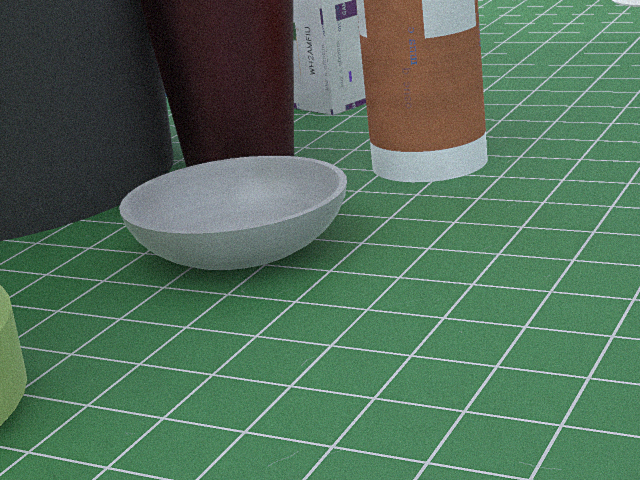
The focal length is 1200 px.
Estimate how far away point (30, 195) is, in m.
0.55
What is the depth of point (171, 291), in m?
0.47
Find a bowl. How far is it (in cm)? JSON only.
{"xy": [235, 206], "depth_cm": 53.7}
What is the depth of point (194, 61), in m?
0.56
